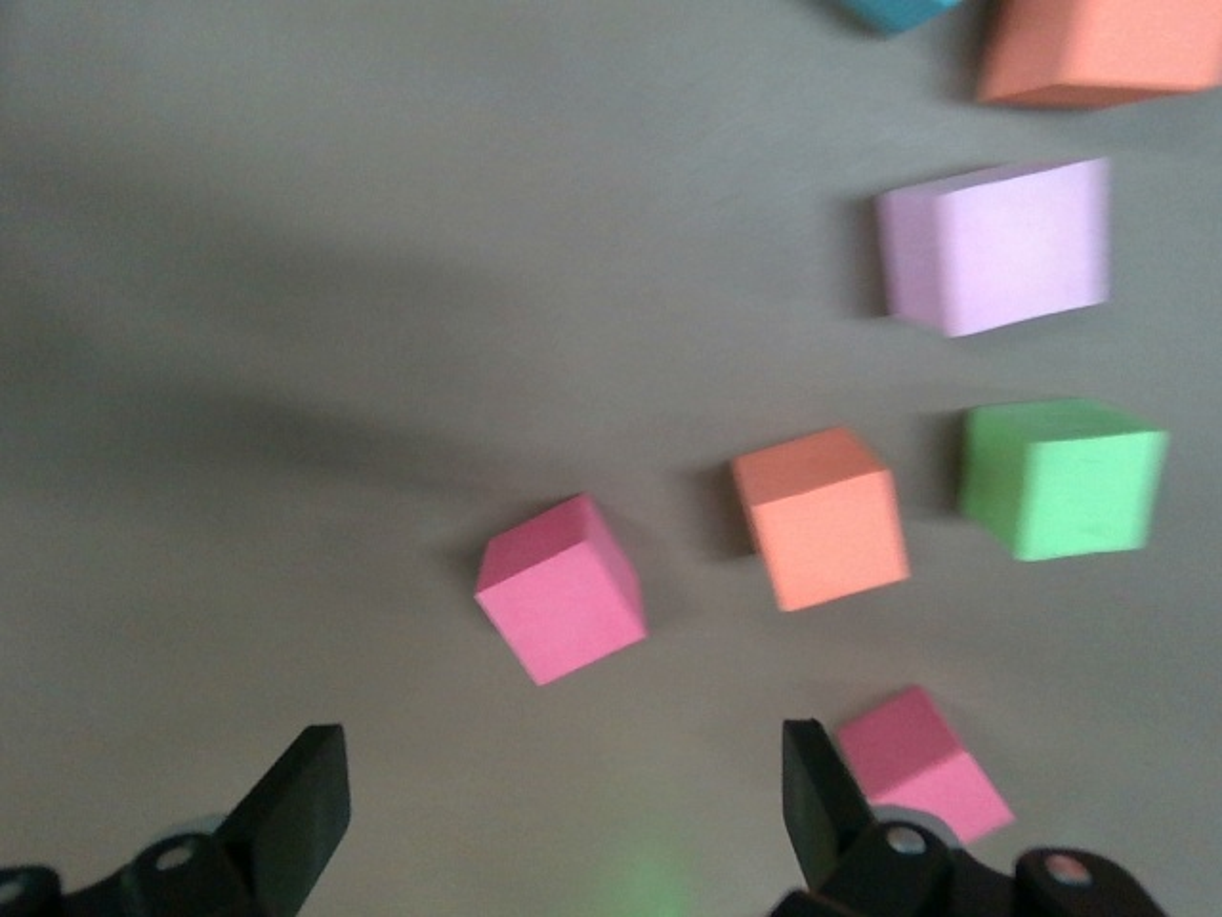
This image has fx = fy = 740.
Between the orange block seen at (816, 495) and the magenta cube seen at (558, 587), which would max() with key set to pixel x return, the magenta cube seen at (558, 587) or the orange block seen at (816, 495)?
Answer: the orange block
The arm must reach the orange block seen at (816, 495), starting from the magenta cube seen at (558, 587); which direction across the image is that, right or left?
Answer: right
